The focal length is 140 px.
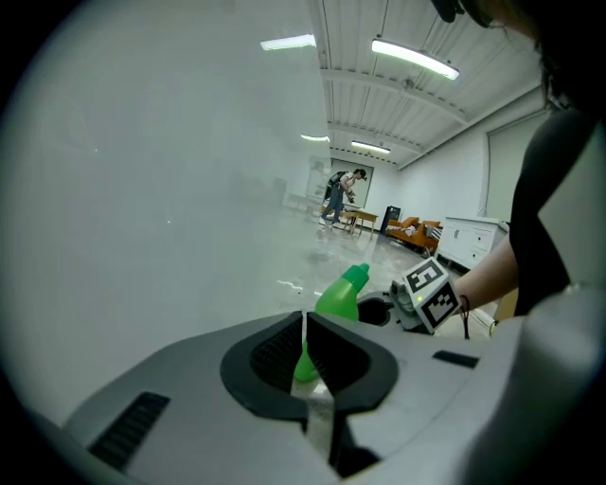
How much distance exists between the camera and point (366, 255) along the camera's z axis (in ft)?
4.19

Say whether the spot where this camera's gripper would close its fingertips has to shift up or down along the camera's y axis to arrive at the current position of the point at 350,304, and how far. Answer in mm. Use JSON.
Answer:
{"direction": "down", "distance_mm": 27}

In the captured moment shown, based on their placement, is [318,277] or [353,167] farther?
[353,167]

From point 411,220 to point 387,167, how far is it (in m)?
2.70

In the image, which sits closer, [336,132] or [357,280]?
[357,280]

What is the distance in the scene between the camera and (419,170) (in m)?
3.44

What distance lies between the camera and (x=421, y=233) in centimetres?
218.9

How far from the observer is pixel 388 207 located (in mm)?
4634

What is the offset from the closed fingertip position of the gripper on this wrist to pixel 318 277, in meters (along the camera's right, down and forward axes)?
(0.067, 0.108, 0.545)

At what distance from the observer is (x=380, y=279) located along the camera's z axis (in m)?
0.77

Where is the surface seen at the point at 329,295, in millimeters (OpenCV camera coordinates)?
(37, 71, 184)

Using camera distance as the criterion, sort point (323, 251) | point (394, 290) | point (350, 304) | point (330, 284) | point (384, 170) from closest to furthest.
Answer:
1. point (350, 304)
2. point (394, 290)
3. point (330, 284)
4. point (323, 251)
5. point (384, 170)

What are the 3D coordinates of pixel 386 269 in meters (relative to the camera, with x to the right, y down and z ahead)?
(0.645, 0.207, 0.998)

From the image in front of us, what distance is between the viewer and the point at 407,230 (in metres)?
2.66

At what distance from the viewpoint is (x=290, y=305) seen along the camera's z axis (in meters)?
0.42

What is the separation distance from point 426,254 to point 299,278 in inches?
105.50

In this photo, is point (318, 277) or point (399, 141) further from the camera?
point (399, 141)

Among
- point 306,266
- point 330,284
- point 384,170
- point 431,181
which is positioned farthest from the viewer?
point 384,170

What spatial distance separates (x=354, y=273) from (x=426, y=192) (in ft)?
15.09

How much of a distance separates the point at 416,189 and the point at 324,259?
4.64 meters

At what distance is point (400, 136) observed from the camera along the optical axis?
311.3 cm

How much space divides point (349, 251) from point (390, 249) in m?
1.15

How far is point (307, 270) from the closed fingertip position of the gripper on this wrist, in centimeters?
59.2

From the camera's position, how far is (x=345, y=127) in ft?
11.35

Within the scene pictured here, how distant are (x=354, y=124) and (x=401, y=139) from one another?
1.49 meters

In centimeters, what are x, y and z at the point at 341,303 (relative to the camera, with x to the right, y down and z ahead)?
(4.9, 7.8, 17.2)
